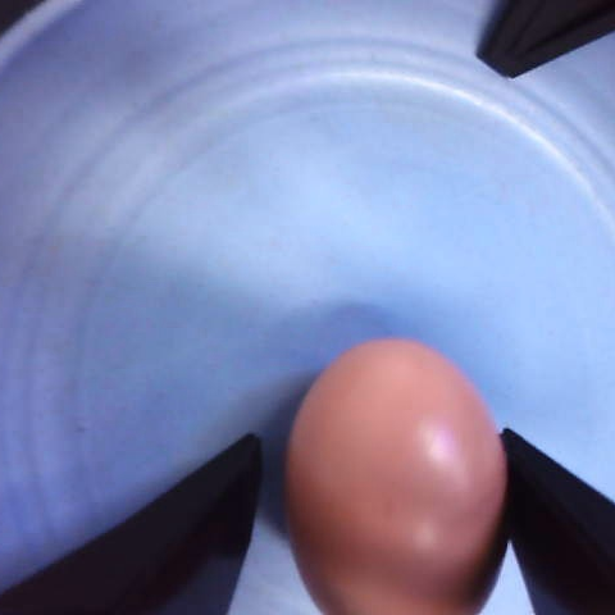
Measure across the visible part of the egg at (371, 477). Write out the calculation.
Physical size ≈ 4.0 cm
Opposite edges: (286, 477), (506, 477)
Apparent size = 506 - 286 = 220 px
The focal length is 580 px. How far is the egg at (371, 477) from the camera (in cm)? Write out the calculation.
Depth = focal length * physical size / apparent size = 580 * 4.0 / 220 = 10.5 cm
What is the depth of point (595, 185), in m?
0.160
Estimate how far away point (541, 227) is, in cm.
15.7
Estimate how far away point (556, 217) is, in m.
0.159
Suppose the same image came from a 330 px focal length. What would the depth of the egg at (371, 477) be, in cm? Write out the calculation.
Depth = focal length * physical size / apparent size = 330 * 4.0 / 220 = 6.0 cm
